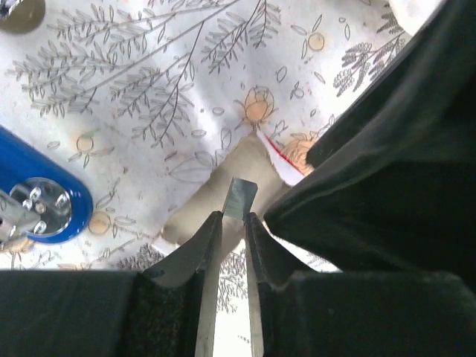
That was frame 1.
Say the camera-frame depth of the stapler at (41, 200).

About 5.4 inches

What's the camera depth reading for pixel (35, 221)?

About 5.4 inches

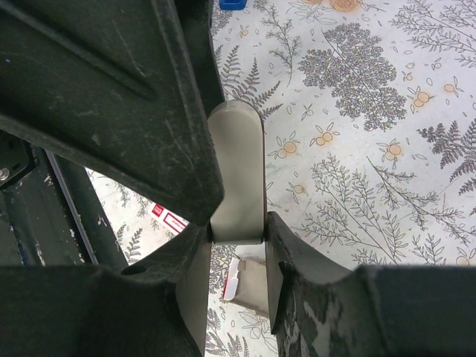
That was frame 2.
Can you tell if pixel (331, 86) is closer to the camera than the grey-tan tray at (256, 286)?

Nope

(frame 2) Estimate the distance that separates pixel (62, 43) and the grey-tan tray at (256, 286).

About 9.1 inches

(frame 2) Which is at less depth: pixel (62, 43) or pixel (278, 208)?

Pixel (62, 43)

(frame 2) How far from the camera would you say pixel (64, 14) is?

About 2.5 inches

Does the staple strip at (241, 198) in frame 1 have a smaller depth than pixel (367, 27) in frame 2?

Yep

